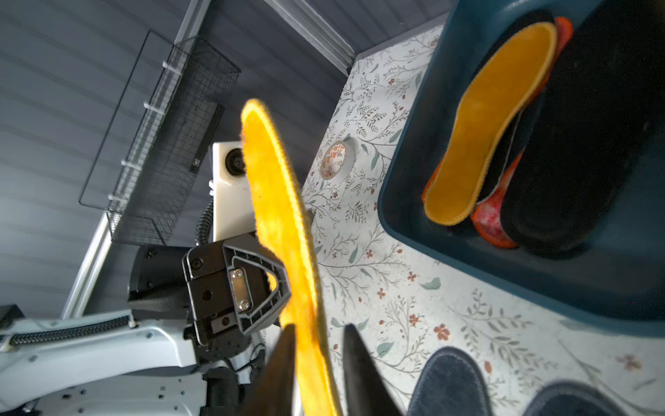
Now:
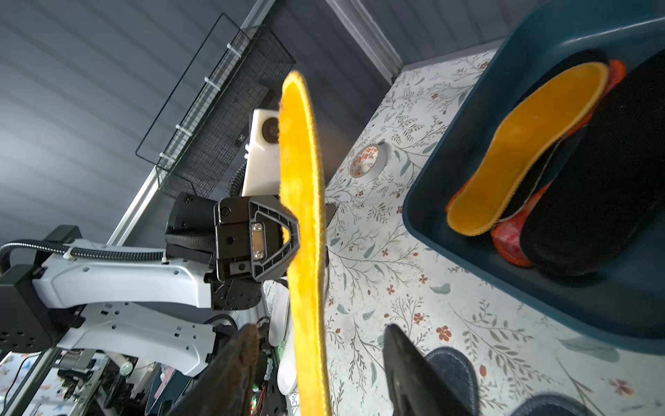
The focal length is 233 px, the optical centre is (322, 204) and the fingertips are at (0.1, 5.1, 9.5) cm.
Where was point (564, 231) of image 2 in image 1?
[543, 205]
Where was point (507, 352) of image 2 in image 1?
[509, 343]
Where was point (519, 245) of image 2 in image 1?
[500, 226]
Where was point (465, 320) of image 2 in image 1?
[461, 314]
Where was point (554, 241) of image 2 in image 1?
[535, 217]
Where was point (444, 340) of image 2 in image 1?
[443, 340]
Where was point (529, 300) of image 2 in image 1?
[516, 289]
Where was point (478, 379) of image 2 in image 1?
[484, 377]
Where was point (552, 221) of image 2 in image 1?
[529, 196]
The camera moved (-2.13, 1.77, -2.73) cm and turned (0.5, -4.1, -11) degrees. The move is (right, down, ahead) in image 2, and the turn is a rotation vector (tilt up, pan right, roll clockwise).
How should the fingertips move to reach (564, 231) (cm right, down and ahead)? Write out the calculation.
In image 1: (543, 205)
Lens distortion: small, but non-square pixels can throw off triangulation
Estimated depth ≈ 21.7 cm
Right of the camera ≈ 22.7 cm
Down from the camera ≈ 2.4 cm
Offset = (right, down, depth) − fingertips = (22.7, 2.4, 21.7) − (0.1, 5.1, 9.5) = (22.6, -2.7, 12.2) cm
Would closing now pinch that exact spot? no
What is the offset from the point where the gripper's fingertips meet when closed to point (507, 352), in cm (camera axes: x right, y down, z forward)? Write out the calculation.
In image 1: (509, 343)
Lens distortion: small
Corrected for the turn = (509, 343) rotated by (-0.5, 4.1, 11) degrees = (506, 391)
Shift in y = 391 − 352 = 39 px
Pixels from centre = 391 − 204 = 187 px
Depth = (focal length × move down − pixels from centre × move ahead) / shift = (233 × 1.77 − 187 × (-2.73)) / 39 = (412.41 − (-510.51)) / 39 = 922.92 / 39 = 23.7 cm
Right of the camera ≈ 19.0 cm
Down from the camera ≈ 14.1 cm
Offset = (right, down, depth) − fingertips = (19.0, 14.1, 23.7) − (0.1, 5.1, 9.5) = (18.9, 9.0, 14.2) cm
Would closing now pinch that exact spot? no
